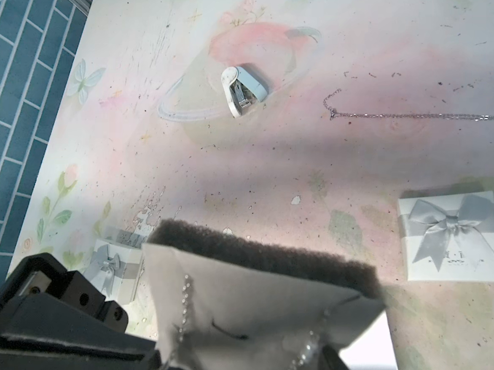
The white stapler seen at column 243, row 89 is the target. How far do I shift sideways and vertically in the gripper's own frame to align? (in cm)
It's 1.1 cm right and 3.5 cm up in the gripper's frame.
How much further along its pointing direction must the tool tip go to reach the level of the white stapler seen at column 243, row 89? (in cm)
Something like 35.9 cm.
